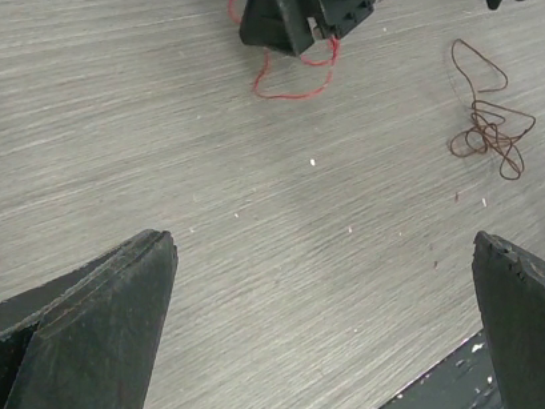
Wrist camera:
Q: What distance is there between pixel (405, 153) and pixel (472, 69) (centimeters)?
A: I'd say 15.1 cm.
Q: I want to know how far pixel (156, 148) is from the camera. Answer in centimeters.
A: Around 37.2 cm.
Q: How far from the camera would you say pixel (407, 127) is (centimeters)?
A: It's 47.2 cm away.
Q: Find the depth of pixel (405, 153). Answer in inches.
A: That's 18.2 in.
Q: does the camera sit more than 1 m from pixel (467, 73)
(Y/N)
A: N.
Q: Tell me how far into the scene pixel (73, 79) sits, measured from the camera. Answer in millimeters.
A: Its depth is about 362 mm.
